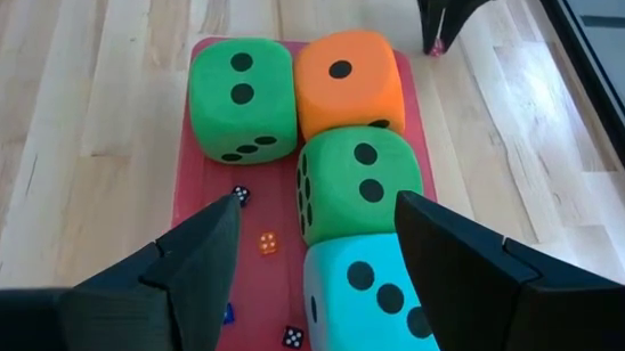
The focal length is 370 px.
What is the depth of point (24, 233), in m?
0.288
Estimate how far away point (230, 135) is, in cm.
26.8
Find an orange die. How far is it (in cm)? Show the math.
Pixel: (349, 91)
Edges: (296, 87), (401, 80)
Size in pixels = sqrt((401 - 296)**2 + (87 - 80)**2) = 105 px
Physical size ~ 7.8 cm
Distance from the camera = focal length * physical size / size in pixels = 370 * 7.8 / 105 = 27.5 cm
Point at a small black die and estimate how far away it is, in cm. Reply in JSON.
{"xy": [293, 339], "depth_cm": 27.5}
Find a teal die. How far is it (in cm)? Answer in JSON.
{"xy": [366, 319], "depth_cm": 21.4}
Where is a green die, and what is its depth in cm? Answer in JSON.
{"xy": [242, 106], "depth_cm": 26.6}
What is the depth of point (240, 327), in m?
0.277
